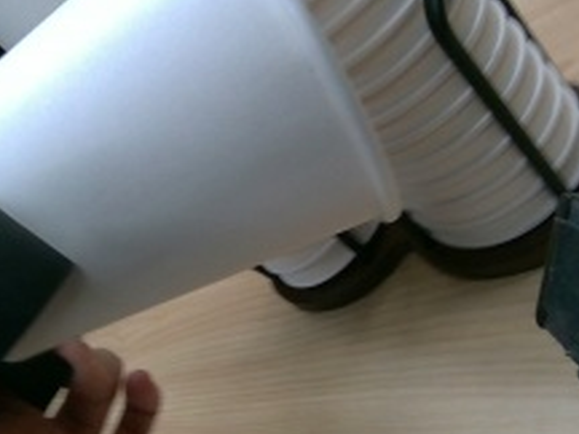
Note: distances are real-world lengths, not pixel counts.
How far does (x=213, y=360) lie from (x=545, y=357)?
214 millimetres

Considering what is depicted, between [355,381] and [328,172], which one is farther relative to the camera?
[355,381]

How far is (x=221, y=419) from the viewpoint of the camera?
1.139ft

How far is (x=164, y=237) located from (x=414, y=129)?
13.4cm

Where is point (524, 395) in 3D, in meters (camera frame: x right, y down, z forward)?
(0.085, 0.065, 0.234)

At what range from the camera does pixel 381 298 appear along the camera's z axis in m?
0.314

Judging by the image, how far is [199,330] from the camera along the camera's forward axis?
0.423m

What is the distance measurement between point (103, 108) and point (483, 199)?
181 mm

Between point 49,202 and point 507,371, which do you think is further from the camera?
point 507,371

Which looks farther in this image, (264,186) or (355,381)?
(355,381)

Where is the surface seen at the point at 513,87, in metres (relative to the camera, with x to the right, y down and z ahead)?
(0.082, -0.049, 0.227)

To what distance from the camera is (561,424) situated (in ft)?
0.720

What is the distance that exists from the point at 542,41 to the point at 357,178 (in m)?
0.275

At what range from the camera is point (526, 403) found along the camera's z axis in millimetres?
232

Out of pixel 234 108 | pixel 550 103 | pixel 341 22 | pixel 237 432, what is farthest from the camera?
pixel 237 432

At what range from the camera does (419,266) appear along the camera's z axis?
1.012 ft

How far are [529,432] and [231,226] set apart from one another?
16.1cm

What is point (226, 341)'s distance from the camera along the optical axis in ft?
1.280

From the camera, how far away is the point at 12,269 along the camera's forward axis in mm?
107

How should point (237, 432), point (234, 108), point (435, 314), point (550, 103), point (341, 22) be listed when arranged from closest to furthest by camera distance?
1. point (234, 108)
2. point (341, 22)
3. point (550, 103)
4. point (435, 314)
5. point (237, 432)

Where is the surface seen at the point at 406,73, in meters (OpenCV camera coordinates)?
(0.040, -0.050, 0.209)

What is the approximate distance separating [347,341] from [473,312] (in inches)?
2.74

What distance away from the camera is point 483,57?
21.8cm
